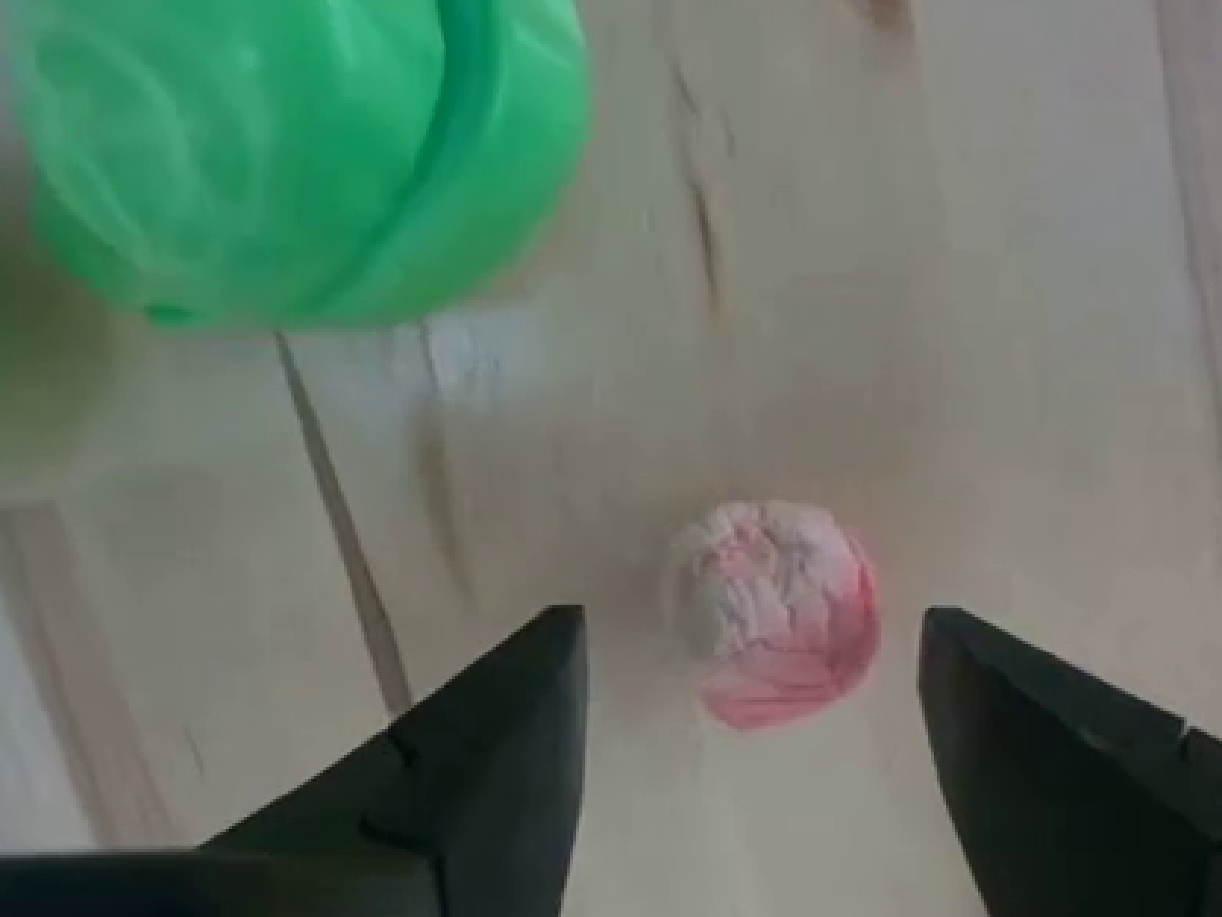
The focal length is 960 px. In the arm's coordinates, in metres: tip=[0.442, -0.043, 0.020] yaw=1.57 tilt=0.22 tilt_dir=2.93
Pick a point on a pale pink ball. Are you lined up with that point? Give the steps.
Pale pink ball: at (768, 565)
Going straight down, the gripper lands at: (758, 601)
Offset right in the picture ~ 0.001 m
Offset up in the picture ~ 0.004 m
Picture right, in the arm's axes = (cos(yaw), sin(yaw)) = (cos(1.57), sin(1.57)) = (0.001, 1.000)
Picture up, in the arm's axes = (-sin(yaw), cos(yaw)) = (-1.000, 0.001)
Move = offset right * picture right + offset up * picture up = 0.001 * (0.001, 1.000) + 0.004 * (-1.000, 0.001) = (-0.004, 0.001) m
Goal = tip + move = (0.442, -0.043) + (-0.004, 0.001) = (0.438, -0.042) m
Distance to move = sqrt((-0.004)**2 + 0.001**2) = 0.004 m
Lined up (within 0.02 m)? 0.004 < 0.02, so yes
